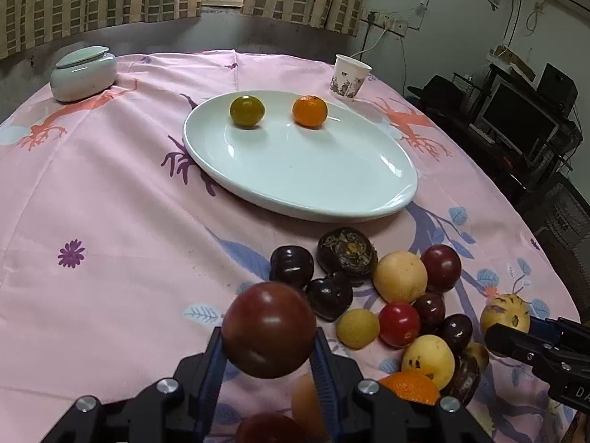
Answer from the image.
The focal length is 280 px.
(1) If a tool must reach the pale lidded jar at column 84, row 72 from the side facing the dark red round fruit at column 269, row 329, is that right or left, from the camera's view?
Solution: right
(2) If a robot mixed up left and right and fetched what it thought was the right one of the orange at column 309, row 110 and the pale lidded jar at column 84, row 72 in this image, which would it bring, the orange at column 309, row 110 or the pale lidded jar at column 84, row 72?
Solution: the pale lidded jar
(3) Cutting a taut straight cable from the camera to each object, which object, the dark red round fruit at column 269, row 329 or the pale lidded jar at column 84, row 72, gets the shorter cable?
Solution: the dark red round fruit
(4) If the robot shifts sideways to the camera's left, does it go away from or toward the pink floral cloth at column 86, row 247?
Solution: toward
